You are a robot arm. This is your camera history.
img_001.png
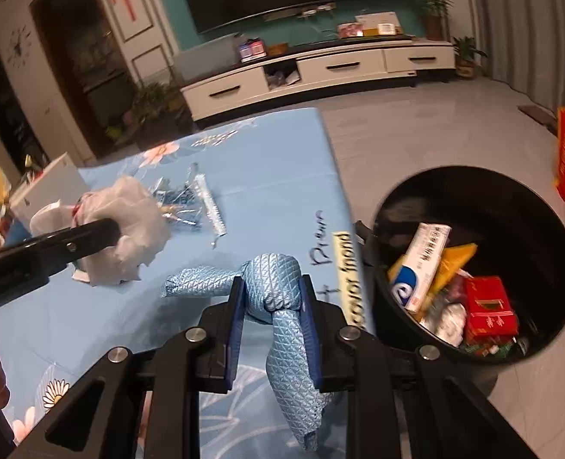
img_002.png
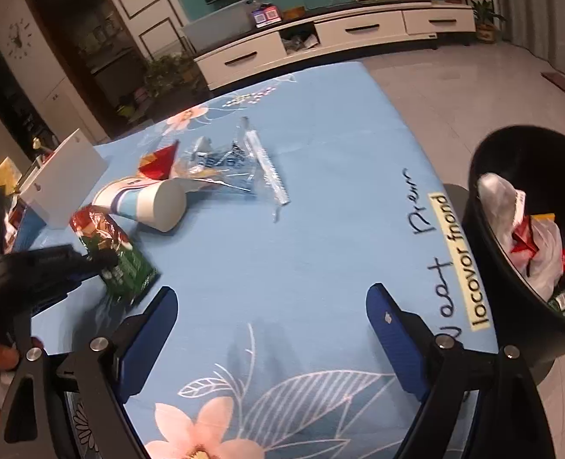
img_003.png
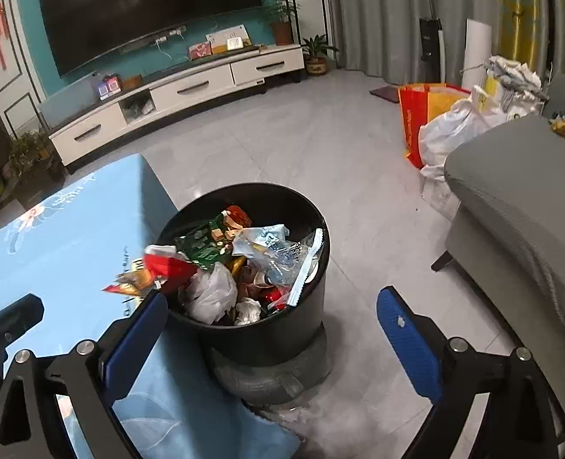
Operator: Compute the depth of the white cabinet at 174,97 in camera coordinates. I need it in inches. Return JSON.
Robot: {"result_in": 62.7}
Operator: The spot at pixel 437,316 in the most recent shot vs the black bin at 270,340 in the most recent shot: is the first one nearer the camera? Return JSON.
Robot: {"result": false}
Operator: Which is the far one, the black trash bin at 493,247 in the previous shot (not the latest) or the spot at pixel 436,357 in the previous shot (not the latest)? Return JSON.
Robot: {"result": "black trash bin at 493,247 in the previous shot (not the latest)"}
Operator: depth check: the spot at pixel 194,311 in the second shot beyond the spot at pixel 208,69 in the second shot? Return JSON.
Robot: {"result": false}
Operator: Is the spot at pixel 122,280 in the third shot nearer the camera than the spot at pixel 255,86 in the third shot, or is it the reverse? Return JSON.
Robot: {"result": "spot at pixel 122,280 in the third shot"}
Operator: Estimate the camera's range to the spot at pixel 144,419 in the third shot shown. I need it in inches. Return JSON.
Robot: {"result_in": 7.0}
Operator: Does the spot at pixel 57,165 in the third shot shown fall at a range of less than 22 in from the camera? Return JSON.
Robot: {"result": false}
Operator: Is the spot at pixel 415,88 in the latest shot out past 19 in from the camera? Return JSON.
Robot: {"result": true}
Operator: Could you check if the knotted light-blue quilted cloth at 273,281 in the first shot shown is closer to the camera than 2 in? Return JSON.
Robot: {"result": false}
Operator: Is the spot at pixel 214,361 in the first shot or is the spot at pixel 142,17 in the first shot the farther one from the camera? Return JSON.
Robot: {"result": "spot at pixel 142,17 in the first shot"}
